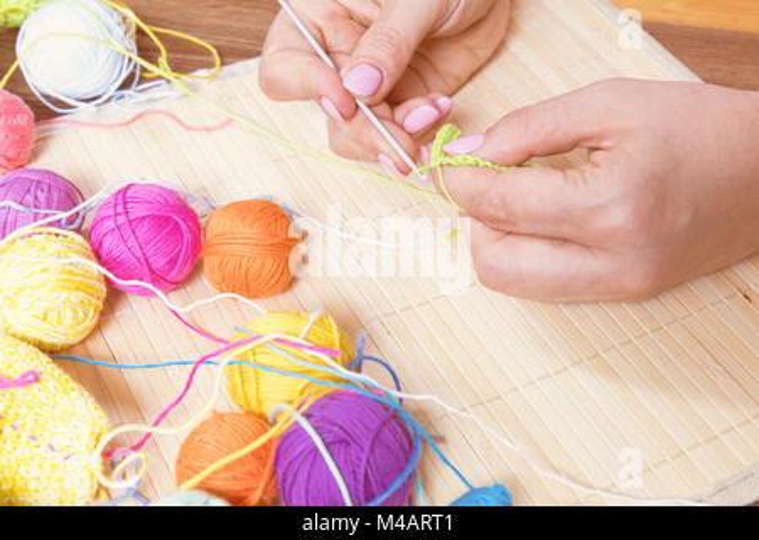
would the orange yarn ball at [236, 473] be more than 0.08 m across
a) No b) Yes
a
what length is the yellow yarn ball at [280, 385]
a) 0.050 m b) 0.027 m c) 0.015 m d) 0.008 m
a
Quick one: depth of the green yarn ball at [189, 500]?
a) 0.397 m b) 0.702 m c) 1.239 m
a
